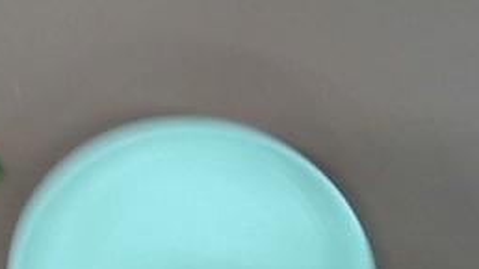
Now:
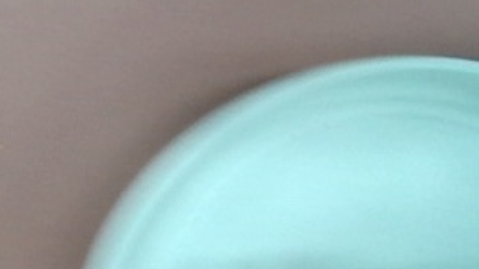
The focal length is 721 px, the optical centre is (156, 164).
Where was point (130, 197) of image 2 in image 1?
[85, 150]
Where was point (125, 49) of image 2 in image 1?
[114, 67]
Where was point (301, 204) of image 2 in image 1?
[177, 190]
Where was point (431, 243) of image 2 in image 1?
[239, 238]
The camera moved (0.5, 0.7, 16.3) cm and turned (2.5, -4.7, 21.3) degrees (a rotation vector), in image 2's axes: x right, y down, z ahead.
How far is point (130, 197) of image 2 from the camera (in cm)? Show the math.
Match in image 1: (85, 150)
Lens distortion: small
Corrected for the turn = (85, 150) rotated by (-2.5, 4.7, -21.3) degrees = (149, 197)
Shift in x = 149 − 130 = 19 px
Pixels from centre = 149 − 156 = -7 px
Depth = (focal length × move right − pixels from centre × move ahead) / shift = (721 × 0.5 − (-7) × 16.3) / 19 = (360.5 − (-114.1)) / 19 = 474.6 / 19 = 25.0 cm
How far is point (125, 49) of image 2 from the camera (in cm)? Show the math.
Match in image 1: (114, 67)
Lens distortion: small
Corrected for the turn = (114, 67) rotated by (-2.5, 4.7, -21.3) degrees = (146, 109)
Shift in y = 109 − 49 = 60 px
Pixels from centre = 109 − 164 = -55 px
Depth = (focal length × move down − pixels from centre × move ahead) / shift = (721 × 0.7 − (-55) × 16.3) / 60 = (504.7 − (-896.5)) / 60 = 1401.2 / 60 = 23.4 cm
